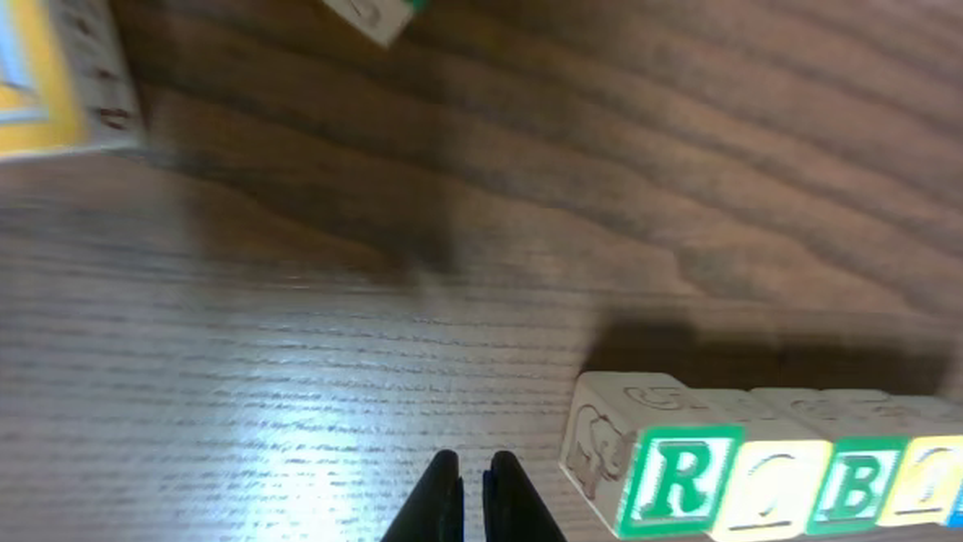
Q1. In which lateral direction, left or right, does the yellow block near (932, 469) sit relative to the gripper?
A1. right

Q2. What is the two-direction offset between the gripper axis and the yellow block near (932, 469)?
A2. right 0.137 m, down 0.042 m

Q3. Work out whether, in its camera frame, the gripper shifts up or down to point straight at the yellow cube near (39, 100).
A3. up

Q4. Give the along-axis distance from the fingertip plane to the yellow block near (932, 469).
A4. ~0.045 m

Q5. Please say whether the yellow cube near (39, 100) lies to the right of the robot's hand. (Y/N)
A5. N

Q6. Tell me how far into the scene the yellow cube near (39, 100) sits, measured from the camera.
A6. ~0.070 m

